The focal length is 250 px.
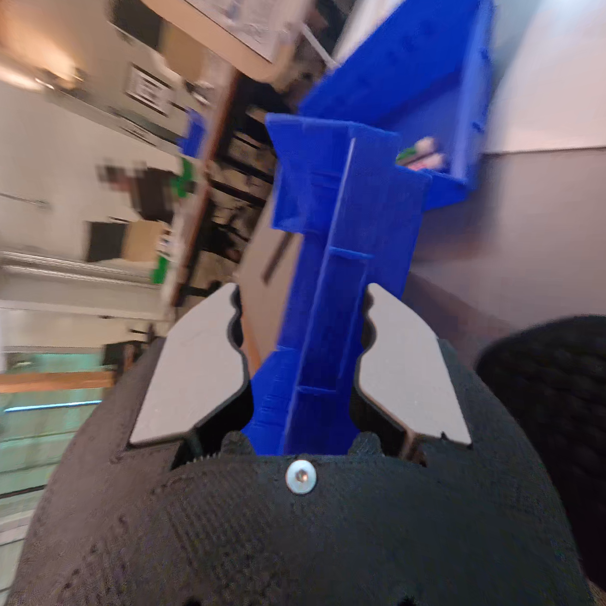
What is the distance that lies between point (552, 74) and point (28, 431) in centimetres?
727.0

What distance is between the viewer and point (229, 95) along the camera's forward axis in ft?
4.360

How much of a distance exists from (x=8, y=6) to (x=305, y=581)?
7356 millimetres

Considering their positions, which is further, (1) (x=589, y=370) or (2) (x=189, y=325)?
(1) (x=589, y=370)

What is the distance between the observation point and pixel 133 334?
16.258ft

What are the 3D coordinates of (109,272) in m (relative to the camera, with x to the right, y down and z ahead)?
(-3.511, -0.560, 4.625)

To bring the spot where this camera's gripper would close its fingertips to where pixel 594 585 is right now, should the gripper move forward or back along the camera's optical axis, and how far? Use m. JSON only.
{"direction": "forward", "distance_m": 0.036}

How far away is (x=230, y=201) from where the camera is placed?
11.164 feet

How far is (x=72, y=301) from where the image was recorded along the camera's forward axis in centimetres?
420.0

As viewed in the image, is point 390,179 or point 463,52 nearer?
point 390,179

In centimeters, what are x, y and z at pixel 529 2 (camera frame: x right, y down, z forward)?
(23.7, -31.5, 26.7)

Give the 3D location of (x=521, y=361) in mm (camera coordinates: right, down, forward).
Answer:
(188, 50, 218)

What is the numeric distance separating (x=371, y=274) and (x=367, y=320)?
0.050 metres

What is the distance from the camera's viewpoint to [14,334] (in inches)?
163.47

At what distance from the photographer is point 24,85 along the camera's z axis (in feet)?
10.375

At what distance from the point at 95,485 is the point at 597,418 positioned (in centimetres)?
28.7

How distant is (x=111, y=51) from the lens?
4547 millimetres

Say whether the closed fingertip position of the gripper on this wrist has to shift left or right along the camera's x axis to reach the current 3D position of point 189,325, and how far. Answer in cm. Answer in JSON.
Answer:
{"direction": "left", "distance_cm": 4.2}

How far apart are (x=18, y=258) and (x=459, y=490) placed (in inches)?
229.00

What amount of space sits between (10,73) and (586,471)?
5927 millimetres

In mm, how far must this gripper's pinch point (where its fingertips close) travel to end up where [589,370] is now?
223

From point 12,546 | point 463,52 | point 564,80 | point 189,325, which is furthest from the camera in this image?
point 12,546

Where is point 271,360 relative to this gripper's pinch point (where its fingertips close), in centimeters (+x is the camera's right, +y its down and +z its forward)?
(-4.4, 9.0, 21.5)

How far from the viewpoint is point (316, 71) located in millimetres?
2038

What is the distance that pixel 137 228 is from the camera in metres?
1.785

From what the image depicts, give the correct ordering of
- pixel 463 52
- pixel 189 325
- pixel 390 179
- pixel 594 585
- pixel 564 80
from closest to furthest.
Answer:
pixel 189 325 → pixel 390 179 → pixel 594 585 → pixel 564 80 → pixel 463 52

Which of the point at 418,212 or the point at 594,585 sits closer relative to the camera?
the point at 418,212
